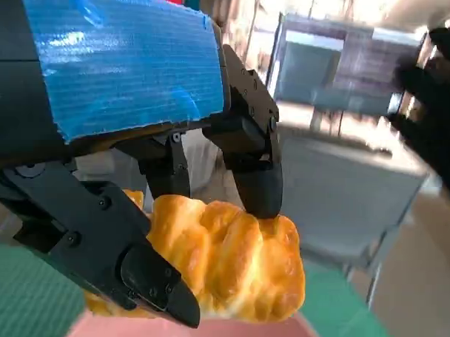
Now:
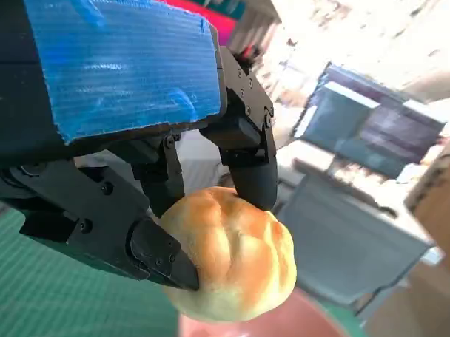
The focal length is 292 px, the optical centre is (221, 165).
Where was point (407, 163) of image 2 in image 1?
[390, 97]
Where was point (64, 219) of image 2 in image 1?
on the gripper
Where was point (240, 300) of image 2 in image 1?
out of view
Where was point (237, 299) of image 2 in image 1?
out of view
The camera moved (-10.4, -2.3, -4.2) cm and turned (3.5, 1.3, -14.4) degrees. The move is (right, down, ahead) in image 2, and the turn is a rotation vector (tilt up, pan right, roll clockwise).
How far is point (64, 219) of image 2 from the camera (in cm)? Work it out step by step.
Same point in image 1: it moves with the camera, so can't triangulate
Depth ~ 7.1 cm
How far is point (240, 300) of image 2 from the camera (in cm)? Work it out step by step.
Same point in image 1: out of view, so can't triangulate
Depth ~ 11.8 cm
